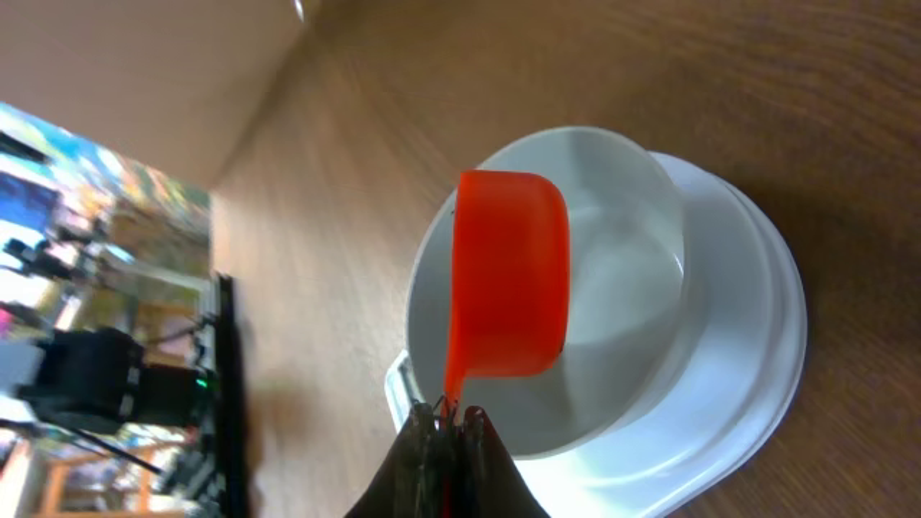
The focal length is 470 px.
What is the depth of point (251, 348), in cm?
53.3
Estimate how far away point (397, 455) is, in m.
0.070
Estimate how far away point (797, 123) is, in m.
0.199
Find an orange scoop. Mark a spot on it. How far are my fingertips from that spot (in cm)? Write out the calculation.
Where the fingertips would meet: at (455, 429), depth ≈ 9.5 cm
Orange scoop: at (510, 266), depth ≈ 10.1 cm
Ahead = object depth − fingertip depth = 10.1 − 9.5 = 0.6 cm
Right of the fingertips ≈ 1.2 cm
Down from the fingertips ≈ -3.3 cm
Total distance = √(ahead² + right² + down²) = √(0.6² + 1.2² + (-3.3)²) = 3.6 cm
